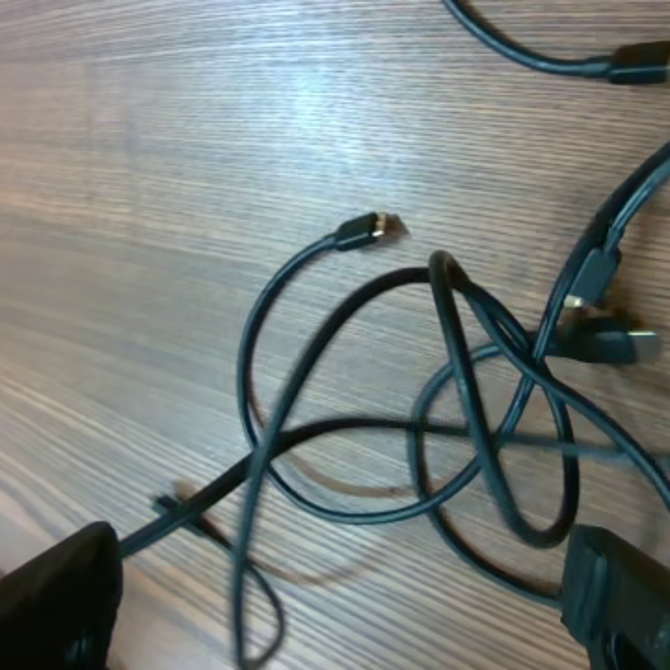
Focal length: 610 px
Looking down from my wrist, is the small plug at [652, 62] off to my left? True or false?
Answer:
False
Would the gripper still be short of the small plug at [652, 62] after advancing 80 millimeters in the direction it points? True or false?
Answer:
True
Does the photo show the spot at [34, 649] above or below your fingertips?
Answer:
Below
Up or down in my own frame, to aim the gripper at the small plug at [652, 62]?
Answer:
Up
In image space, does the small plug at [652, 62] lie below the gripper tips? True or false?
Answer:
False
